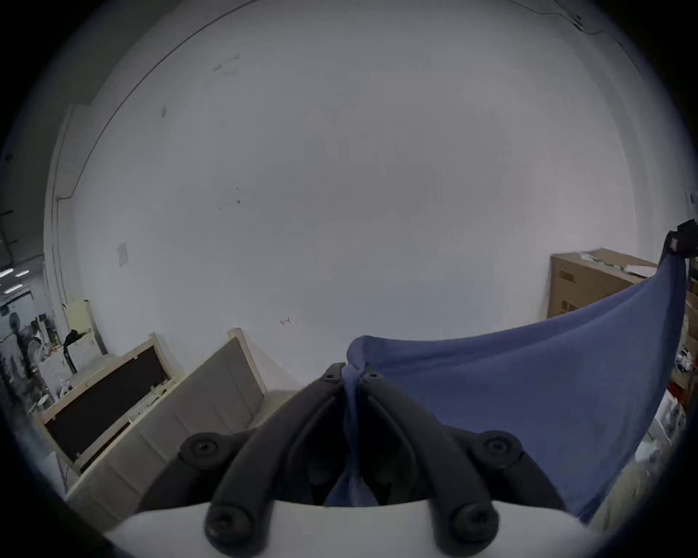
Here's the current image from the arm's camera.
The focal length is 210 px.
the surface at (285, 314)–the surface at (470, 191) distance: 88.6 cm.
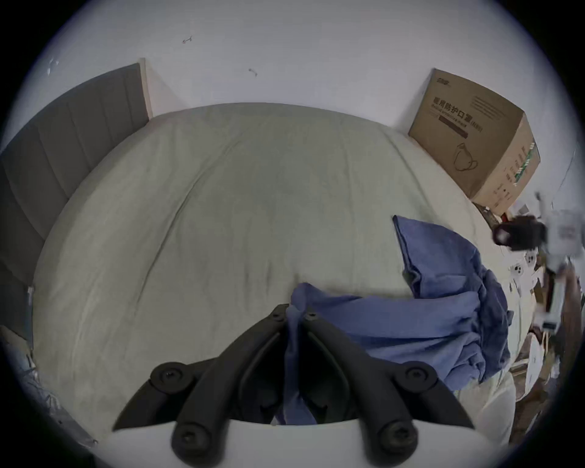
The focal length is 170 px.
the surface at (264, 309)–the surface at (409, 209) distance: 32.6 cm.
